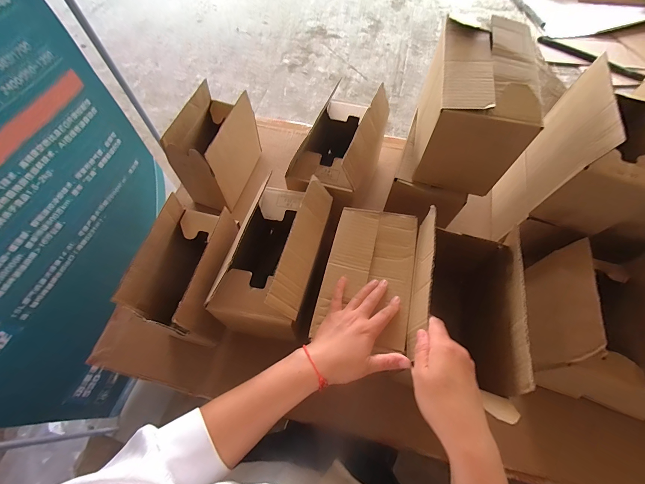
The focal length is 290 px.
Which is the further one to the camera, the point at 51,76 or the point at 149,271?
the point at 51,76

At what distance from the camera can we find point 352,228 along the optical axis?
19.57 inches

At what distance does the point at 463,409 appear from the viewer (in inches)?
10.66

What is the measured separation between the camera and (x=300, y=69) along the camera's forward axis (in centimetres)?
227.5

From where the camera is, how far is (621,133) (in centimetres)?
37.4

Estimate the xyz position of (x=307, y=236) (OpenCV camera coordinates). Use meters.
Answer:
(-0.023, -0.009, 0.446)

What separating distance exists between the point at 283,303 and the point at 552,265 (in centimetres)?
46.4

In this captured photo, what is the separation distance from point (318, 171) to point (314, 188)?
0.289ft

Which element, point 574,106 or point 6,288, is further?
point 6,288

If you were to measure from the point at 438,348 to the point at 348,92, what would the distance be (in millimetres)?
2220

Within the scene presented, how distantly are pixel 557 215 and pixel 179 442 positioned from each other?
0.642m

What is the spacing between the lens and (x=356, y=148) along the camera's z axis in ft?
1.679

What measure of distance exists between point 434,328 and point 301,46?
2.758m

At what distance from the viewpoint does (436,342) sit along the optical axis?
1.025 ft

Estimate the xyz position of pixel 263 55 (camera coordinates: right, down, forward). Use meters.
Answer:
(-0.472, -1.495, 2.333)

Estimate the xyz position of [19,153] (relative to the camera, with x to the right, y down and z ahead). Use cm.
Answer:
(-61.9, -18.0, 59.5)

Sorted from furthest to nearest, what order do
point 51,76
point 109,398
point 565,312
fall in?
point 109,398 > point 51,76 > point 565,312

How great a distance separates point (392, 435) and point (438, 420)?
1.060ft

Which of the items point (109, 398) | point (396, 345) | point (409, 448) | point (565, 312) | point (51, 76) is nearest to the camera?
point (396, 345)

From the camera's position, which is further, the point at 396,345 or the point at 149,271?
the point at 149,271

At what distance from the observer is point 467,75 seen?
41.8 centimetres

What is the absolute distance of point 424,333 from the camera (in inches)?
13.30

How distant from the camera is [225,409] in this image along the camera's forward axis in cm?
32.3
